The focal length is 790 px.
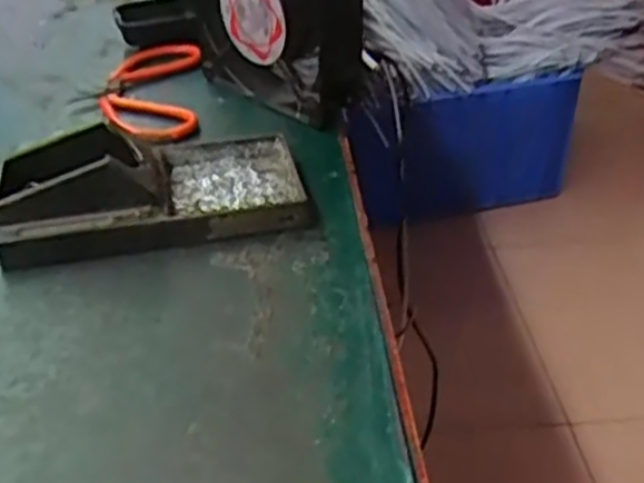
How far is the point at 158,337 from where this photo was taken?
35.6cm

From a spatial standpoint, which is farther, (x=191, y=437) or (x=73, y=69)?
(x=73, y=69)

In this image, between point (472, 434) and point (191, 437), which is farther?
point (472, 434)

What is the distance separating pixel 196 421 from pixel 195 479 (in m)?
0.03

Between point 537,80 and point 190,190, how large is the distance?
1.23 metres

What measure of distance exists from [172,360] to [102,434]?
1.87 inches

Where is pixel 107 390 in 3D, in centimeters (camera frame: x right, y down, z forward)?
(-9.0, 6.2, 33.2)

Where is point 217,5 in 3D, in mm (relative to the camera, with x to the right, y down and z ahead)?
(-70, -158, 534)

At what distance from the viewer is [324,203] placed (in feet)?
1.46

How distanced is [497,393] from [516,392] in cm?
3.7

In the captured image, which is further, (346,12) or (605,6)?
(605,6)

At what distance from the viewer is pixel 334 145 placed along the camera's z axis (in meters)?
0.50

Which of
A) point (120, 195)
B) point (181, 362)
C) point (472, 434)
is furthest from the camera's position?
point (472, 434)

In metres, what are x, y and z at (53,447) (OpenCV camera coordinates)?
(-0.104, 0.080, 0.307)

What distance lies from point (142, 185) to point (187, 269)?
0.05 metres

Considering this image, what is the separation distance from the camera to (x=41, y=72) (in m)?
0.61

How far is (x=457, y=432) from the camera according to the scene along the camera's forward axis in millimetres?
1318

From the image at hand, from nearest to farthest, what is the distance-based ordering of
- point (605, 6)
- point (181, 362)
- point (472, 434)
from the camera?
point (181, 362)
point (472, 434)
point (605, 6)

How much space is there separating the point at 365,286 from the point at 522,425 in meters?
1.01

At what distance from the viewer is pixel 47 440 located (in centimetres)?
31.0

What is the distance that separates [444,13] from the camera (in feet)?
5.09

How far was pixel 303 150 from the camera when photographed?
48.2cm

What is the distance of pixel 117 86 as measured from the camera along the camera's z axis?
56.5 centimetres
